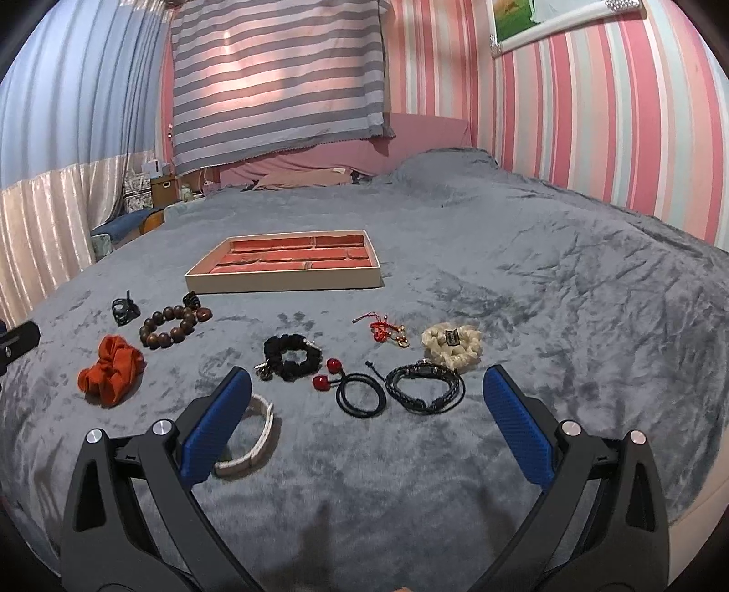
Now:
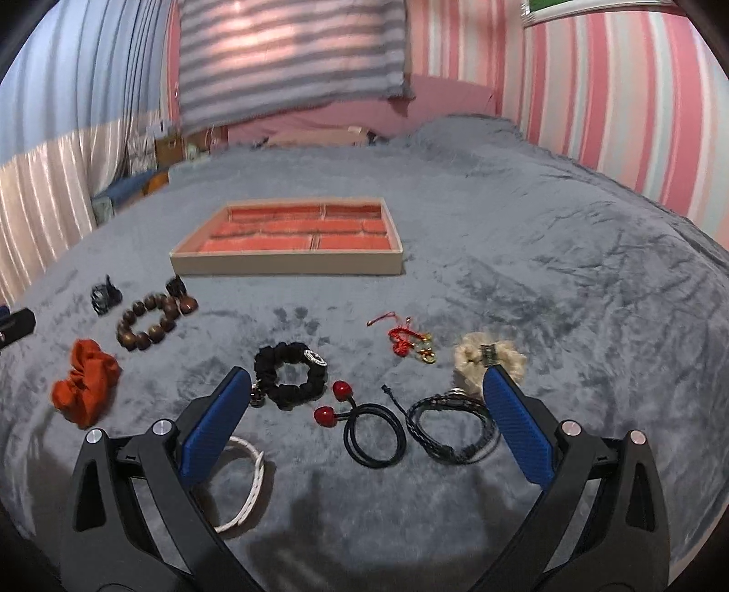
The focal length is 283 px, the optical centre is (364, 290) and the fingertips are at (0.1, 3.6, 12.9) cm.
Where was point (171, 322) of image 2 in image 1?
[190, 326]
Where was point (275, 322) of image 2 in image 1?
[278, 323]
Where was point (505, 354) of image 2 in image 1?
[465, 334]
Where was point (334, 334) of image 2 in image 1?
[326, 330]
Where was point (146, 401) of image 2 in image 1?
[171, 382]
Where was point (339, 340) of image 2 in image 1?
[330, 333]
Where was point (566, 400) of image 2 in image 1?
[522, 367]
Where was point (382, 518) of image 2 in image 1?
[369, 455]
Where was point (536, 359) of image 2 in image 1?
[496, 340]
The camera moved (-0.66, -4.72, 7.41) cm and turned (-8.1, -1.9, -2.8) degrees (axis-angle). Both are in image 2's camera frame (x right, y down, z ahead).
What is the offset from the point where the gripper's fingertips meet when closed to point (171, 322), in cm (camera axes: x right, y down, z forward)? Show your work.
Match in image 1: (190, 326)
Lens distortion: large, but it has little effect on this depth
Without the rotation = (190, 326) rotated by (8.1, 1.9, 2.8) degrees = (203, 277)
Parallax in y = 277 − 322 = -45 px
Pixels from centre = 277 − 290 = -13 px
Depth = (focal length × move down − pixels from centre × move ahead) ÷ parallax = (283 × (-4.72) − (-13) × 7.41) ÷ (-45) = (-1335.76 − (-96.33)) ÷ (-45) = -1239.43 ÷ (-45) = 27.5 cm
Right of the camera ≈ -22.7 cm
Down from the camera ≈ 3.8 cm
Offset = (right, down, depth) − fingertips = (-22.7, 3.8, 27.5) − (0.1, 3.6, 12.9) = (-22.8, 0.2, 14.6) cm
Between the fingers? no
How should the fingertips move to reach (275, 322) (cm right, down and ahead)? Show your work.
Match in image 1: (278, 323)
Lens distortion: small
Without the rotation = (278, 323) rotated by (8.1, 1.9, 2.8) degrees = (288, 279)
Parallax in y = 279 − 322 = -43 px
Pixels from centre = 279 − 290 = -11 px
Depth = (focal length × move down − pixels from centre × move ahead) ÷ parallax = (283 × (-4.72) − (-11) × 7.41) ÷ (-43) = (-1335.76 − (-81.51)) ÷ (-43) = -1254.25 ÷ (-43) = 29.2 cm
Right of the camera ≈ -9.6 cm
Down from the camera ≈ 3.5 cm
Offset = (right, down, depth) − fingertips = (-9.6, 3.5, 29.2) − (0.1, 3.6, 12.9) = (-9.7, -0.1, 16.3) cm
Between the fingers? no
